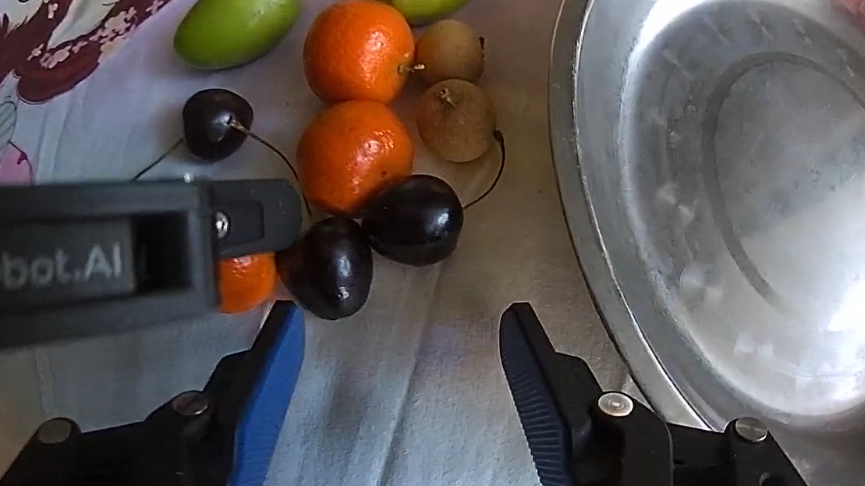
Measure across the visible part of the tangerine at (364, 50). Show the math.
Physical span ≈ 3.6 cm
Edges: (303, 51), (413, 50)
Apparent span = √((413 − 303)² + (51 − 50)²) = 110 px
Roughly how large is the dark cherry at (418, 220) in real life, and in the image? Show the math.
Physical span ≈ 2.8 cm
Edges: (368, 242), (460, 203)
Apparent span = √((460 − 368)² + (242 − 203)²) = 100 px
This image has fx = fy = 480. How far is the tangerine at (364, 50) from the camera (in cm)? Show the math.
Distance from the camera = focal length × physical span ÷ apparent span = 480 × 3.6 ÷ 110 = 15.7 cm
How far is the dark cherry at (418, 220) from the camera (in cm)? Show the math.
Distance from the camera = focal length × physical span ÷ apparent span = 480 × 2.8 ÷ 100 = 13.4 cm
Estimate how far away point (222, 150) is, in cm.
16.4
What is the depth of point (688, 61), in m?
0.153
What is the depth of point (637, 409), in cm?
7.1
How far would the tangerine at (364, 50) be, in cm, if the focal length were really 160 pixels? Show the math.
Distance from the camera = focal length × physical span ÷ apparent span = 160 × 3.6 ÷ 110 = 5.2 cm
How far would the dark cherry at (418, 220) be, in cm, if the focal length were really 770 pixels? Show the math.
Distance from the camera = focal length × physical span ÷ apparent span = 770 × 2.8 ÷ 100 = 21.6 cm
